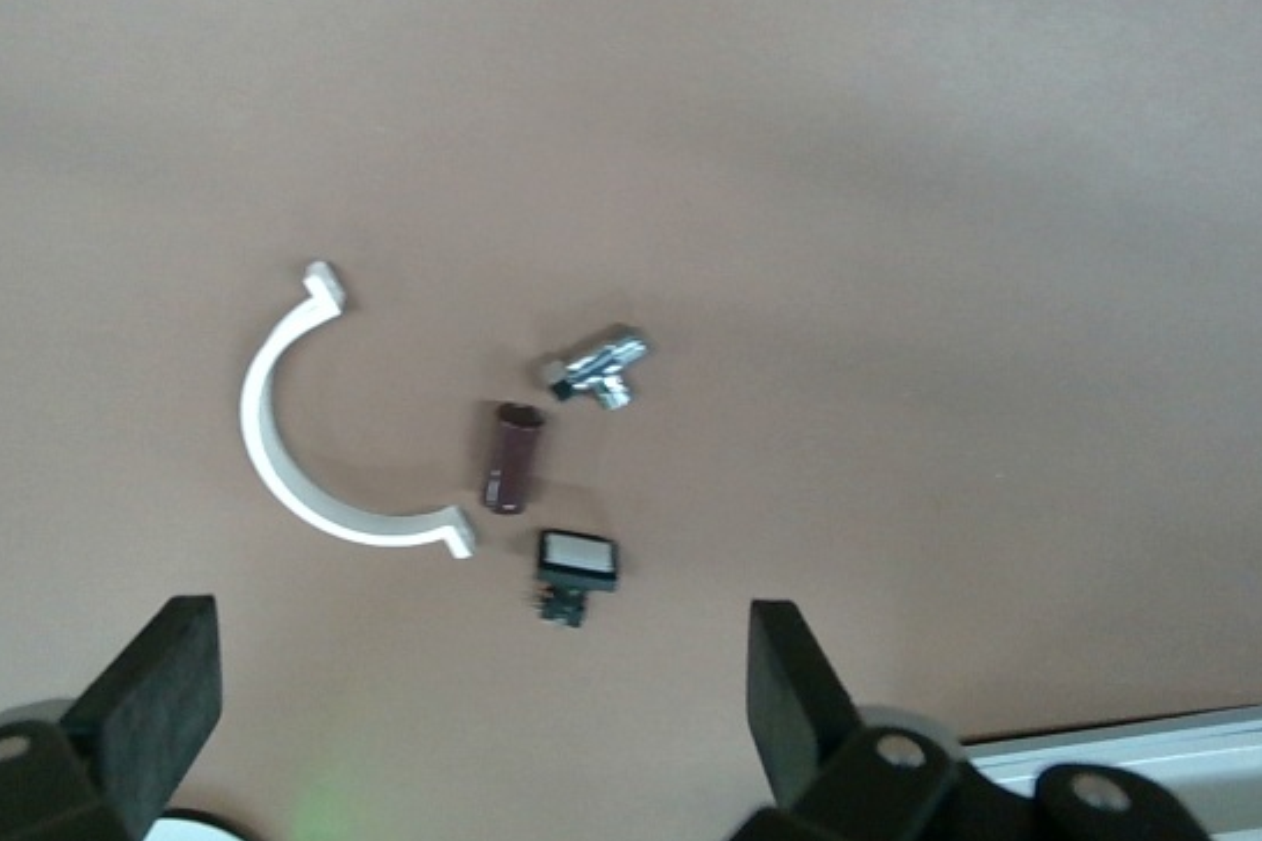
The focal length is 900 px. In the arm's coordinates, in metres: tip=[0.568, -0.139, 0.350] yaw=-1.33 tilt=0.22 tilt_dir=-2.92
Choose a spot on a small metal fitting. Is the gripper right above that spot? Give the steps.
Small metal fitting: pixel (591, 371)
Where the gripper would land: (522, 229)
Error right in the picture ≈ 0.037 m
Error up in the picture ≈ -0.080 m
Picture right, in the arm's axes = (cos(yaw), sin(yaw)) = (cos(-1.33), sin(-1.33)) = (0.238, -0.971)
Picture up, in the arm's axes = (-sin(yaw), cos(yaw)) = (0.971, 0.238)
Move = error right · picture right + error up · picture up = 0.037 · (0.238, -0.971) + (-0.080) · (0.971, 0.238) = (-0.069, -0.055) m
Goal = tip + move = (0.568, -0.139) + (-0.069, -0.055) = (0.499, -0.194) m
Distance to move = √((-0.069)² + (-0.055)²) = 0.088 m
Lined up (within 0.02 m)? 0.088 ≥ 0.02, so no
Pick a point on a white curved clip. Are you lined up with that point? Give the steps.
White curved clip: pixel (339, 520)
Where the gripper would land: (522, 229)
Error right in the picture ≈ -0.117 m
Error up in the picture ≈ -0.177 m
Picture right, in the arm's axes = (cos(yaw), sin(yaw)) = (cos(-1.33), sin(-1.33)) = (0.238, -0.971)
Picture up, in the arm's axes = (-sin(yaw), cos(yaw)) = (0.971, 0.238)
Move = error right · picture right + error up · picture up = -0.117 · (0.238, -0.971) + (-0.177) · (0.971, 0.238) = (-0.200, 0.071) m
Goal = tip + move = (0.568, -0.139) + (-0.200, 0.071) = (0.368, -0.068) m
Distance to move = √((-0.200)² + 0.071²) = 0.212 m
Lined up (within 0.02 m)? 0.212 ≥ 0.02, so no
